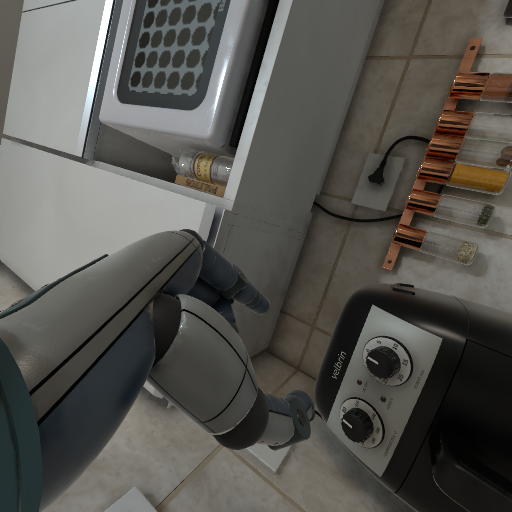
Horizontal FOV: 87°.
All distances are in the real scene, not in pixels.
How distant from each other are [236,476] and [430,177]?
63.5cm

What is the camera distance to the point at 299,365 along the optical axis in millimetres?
734

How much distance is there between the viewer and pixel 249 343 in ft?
2.140

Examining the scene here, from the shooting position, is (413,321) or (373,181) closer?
(413,321)

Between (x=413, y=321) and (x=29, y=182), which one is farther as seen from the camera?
(x=29, y=182)

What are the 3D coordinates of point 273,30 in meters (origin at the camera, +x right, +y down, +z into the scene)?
(0.025, -0.324, 0.385)

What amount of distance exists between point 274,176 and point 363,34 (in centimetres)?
43.2

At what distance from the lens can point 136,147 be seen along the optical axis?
67.3cm

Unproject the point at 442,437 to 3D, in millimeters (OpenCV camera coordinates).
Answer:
(205, 200, 295)

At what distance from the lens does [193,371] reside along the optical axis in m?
0.078

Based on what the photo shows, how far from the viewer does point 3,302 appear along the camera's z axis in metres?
0.625

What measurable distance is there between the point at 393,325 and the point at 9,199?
1.005 metres

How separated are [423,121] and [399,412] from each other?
59.8 cm

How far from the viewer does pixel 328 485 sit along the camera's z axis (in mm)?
419

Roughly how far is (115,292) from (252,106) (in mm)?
405

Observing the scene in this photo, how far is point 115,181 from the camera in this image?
1.720 feet

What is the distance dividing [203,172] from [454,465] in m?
0.489

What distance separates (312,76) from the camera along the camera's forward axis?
48.3cm

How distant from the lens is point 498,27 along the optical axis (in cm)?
54.3

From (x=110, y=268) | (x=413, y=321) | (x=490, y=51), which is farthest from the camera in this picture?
(x=490, y=51)

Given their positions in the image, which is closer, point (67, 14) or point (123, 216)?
point (123, 216)

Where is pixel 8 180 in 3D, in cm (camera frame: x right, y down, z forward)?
(-70.8, -21.6, 76.7)

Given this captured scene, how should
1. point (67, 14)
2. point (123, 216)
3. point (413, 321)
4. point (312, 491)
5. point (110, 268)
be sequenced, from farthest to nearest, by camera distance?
point (67, 14), point (123, 216), point (312, 491), point (413, 321), point (110, 268)
